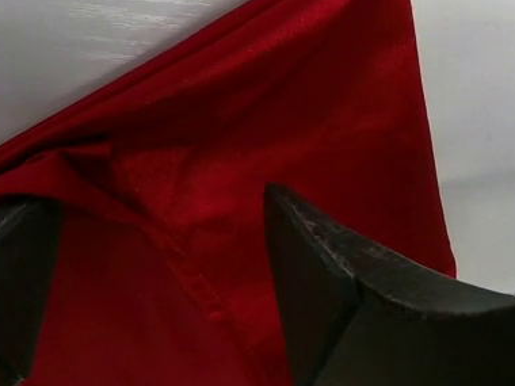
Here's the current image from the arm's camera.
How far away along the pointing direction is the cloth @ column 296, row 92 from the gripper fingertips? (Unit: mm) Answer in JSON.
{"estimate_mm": 38}

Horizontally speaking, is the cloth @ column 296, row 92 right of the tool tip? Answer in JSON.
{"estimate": true}

